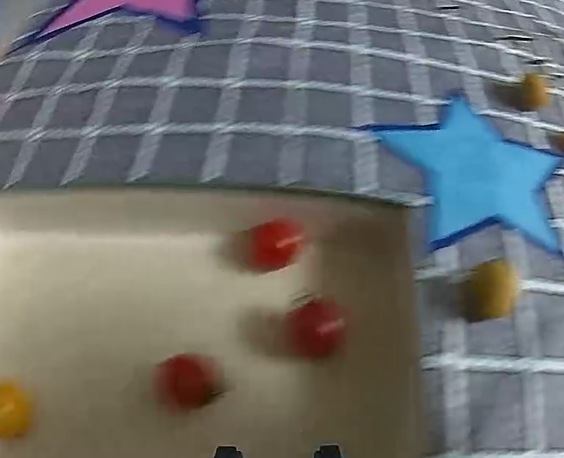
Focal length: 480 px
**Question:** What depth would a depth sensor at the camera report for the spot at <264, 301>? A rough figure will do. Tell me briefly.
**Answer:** I'd say 20 centimeters.

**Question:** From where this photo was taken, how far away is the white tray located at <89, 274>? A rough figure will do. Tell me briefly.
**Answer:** It's roughly 21 centimeters from the lens.

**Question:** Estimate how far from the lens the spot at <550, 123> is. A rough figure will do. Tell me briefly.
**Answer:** I'd estimate 29 centimeters.

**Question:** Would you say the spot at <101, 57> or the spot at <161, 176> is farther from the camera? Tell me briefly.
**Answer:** The spot at <101, 57> is deeper.

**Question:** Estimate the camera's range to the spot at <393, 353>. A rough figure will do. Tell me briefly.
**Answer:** Its depth is about 19 centimeters.

